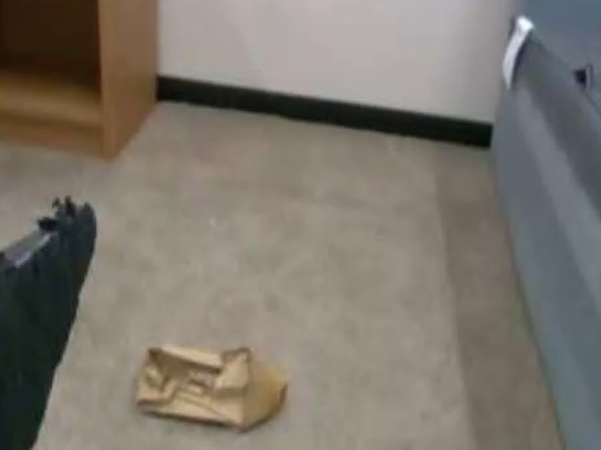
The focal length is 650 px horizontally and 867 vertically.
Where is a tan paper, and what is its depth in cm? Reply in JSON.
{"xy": [230, 390], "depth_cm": 79.3}
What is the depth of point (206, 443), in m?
0.78
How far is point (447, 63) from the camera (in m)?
1.54
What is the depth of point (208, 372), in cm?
79.5
